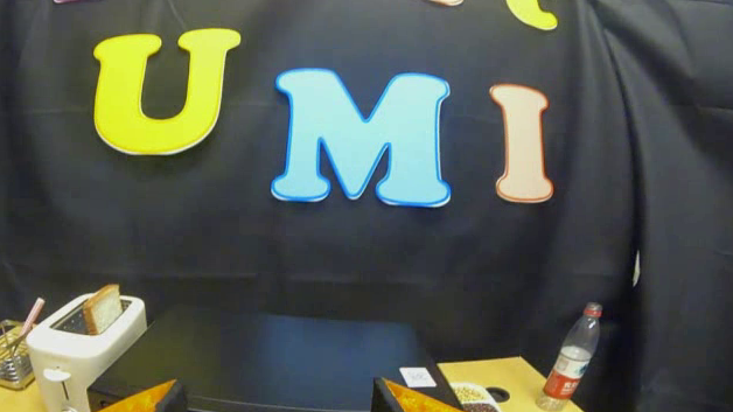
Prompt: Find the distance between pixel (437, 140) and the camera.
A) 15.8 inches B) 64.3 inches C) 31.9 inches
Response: C

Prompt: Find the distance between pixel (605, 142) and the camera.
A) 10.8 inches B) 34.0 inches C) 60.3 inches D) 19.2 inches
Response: B

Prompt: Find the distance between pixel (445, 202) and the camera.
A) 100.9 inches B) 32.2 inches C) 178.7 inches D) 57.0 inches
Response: B

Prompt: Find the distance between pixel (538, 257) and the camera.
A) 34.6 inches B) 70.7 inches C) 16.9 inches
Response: A

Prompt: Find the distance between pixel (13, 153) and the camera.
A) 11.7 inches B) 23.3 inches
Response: B

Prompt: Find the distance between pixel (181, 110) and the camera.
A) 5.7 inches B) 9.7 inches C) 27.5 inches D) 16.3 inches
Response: C

